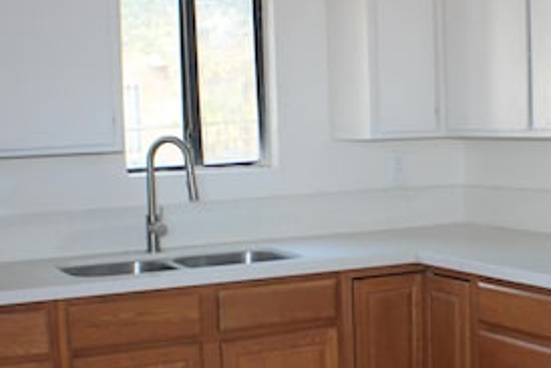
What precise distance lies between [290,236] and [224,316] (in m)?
0.81

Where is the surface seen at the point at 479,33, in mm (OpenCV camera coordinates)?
(723, -534, 3619)

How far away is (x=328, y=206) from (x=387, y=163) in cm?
32

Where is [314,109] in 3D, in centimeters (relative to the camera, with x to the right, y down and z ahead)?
(15, -29, 402)

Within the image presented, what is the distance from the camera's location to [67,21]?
3.30 metres

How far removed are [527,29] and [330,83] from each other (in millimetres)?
897

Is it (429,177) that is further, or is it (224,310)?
(429,177)

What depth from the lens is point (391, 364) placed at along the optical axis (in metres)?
3.42

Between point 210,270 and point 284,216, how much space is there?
83 centimetres

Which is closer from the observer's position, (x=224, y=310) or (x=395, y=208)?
(x=224, y=310)

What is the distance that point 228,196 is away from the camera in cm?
387

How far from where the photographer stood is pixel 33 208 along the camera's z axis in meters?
3.58

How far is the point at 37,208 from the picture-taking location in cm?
359

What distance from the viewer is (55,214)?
11.8ft

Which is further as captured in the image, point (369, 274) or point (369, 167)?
point (369, 167)

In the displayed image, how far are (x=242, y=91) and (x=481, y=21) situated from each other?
3.14ft

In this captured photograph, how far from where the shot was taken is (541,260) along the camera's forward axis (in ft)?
10.1

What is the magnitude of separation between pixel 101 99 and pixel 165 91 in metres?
0.53

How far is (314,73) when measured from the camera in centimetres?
401

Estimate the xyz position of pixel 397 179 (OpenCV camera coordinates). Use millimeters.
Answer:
(495, -16, 4167)

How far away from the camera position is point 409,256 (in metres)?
3.41
